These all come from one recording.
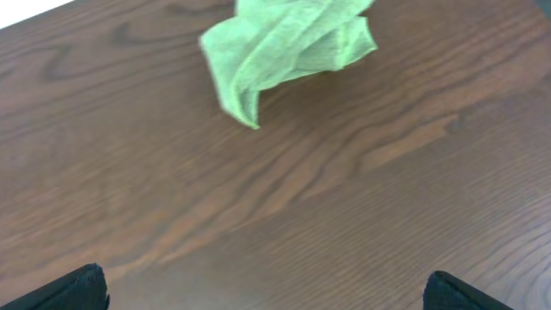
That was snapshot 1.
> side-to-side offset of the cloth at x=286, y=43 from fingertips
right by 22 millimeters
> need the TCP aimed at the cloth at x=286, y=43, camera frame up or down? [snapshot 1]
up
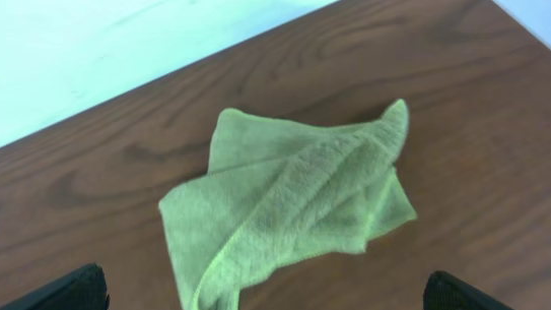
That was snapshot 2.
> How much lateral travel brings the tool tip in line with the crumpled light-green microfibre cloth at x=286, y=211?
right by 15 millimeters
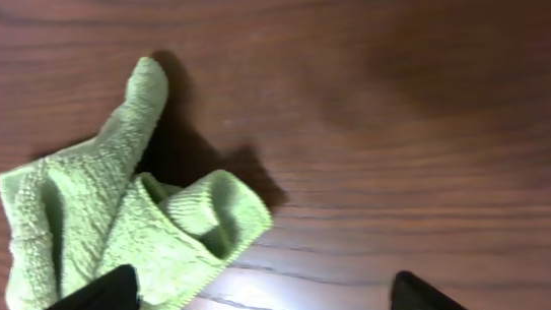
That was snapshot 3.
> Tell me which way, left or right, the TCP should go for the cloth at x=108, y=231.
left
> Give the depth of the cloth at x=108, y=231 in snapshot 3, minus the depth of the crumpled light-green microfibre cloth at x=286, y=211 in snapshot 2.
-43 millimeters
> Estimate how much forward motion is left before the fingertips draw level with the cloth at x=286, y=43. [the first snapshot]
278 millimeters
